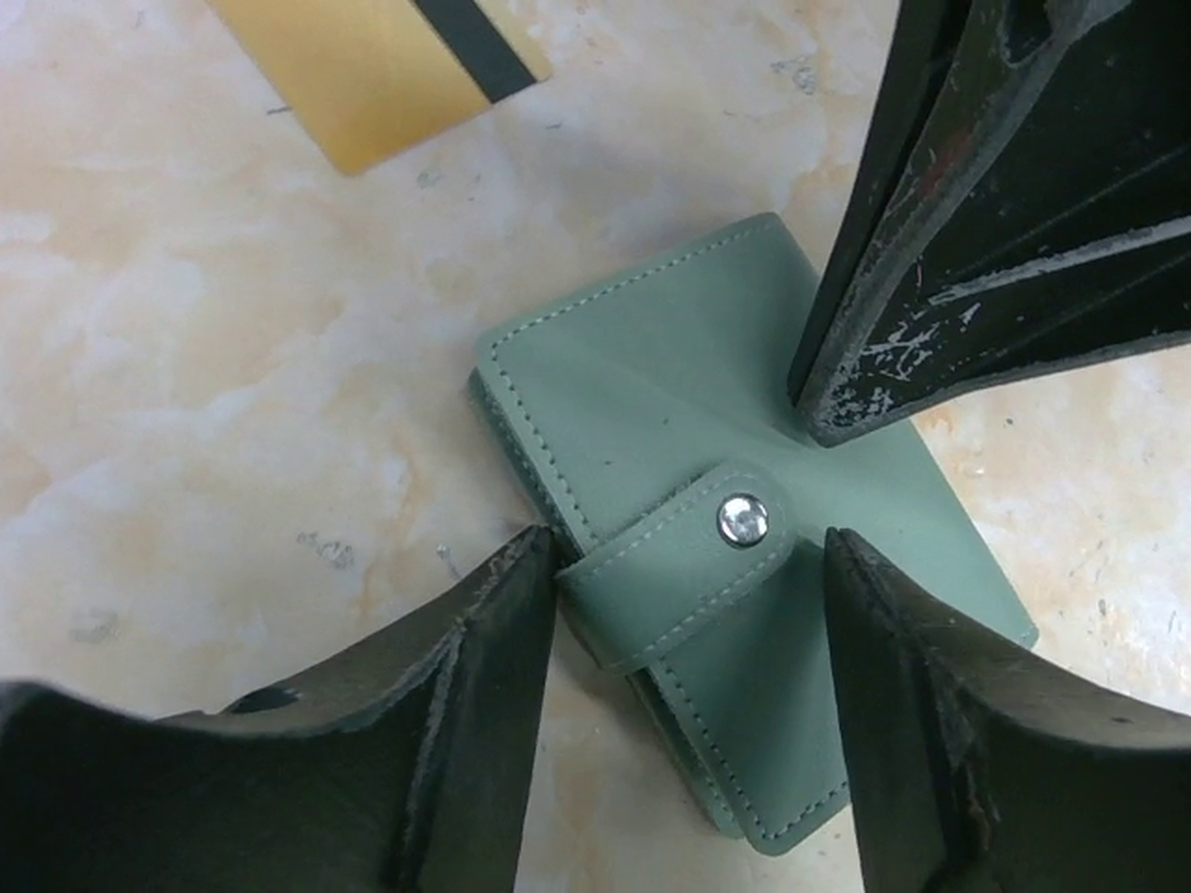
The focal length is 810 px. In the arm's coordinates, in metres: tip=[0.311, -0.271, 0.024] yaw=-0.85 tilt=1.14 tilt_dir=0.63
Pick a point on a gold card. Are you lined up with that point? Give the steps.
Gold card: pixel (388, 69)
Spot straight below the gripper: (688, 550)
Gap right in the picture ≈ -0.064 m
Gap up in the picture ≈ 0.103 m
Picture right, in the arm's axes = (cos(yaw), sin(yaw)) = (cos(-0.85), sin(-0.85)) = (0.660, -0.751)
Picture up, in the arm's axes = (-sin(yaw), cos(yaw)) = (0.751, 0.660)
Move = gap right · picture right + gap up · picture up = -0.064 · (0.660, -0.751) + 0.103 · (0.751, 0.660) = (0.035, 0.116) m
New position = tip + move = (0.311, -0.271) + (0.035, 0.116) = (0.346, -0.155) m
Distance to move = √(0.035² + 0.116²) = 0.121 m
Lined up (within 0.02 m)? 0.121 ≥ 0.02, so no
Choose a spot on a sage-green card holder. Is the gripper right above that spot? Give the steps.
Sage-green card holder: pixel (628, 382)
Spot straight below the gripper: (688, 550)
Gap right in the picture ≈ -0.012 m
Gap up in the picture ≈ 0.030 m
Picture right, in the arm's axes = (cos(yaw), sin(yaw)) = (cos(-0.85), sin(-0.85)) = (0.660, -0.751)
Picture up, in the arm's axes = (-sin(yaw), cos(yaw)) = (0.751, 0.660)
Move = gap right · picture right + gap up · picture up = -0.012 · (0.660, -0.751) + 0.030 · (0.751, 0.660) = (0.015, 0.029) m
New position = tip + move = (0.311, -0.271) + (0.015, 0.029) = (0.326, -0.242) m
Distance to move = √(0.015² + 0.029²) = 0.033 m
Lined up (within 0.02 m)? 0.033 ≥ 0.02, so no
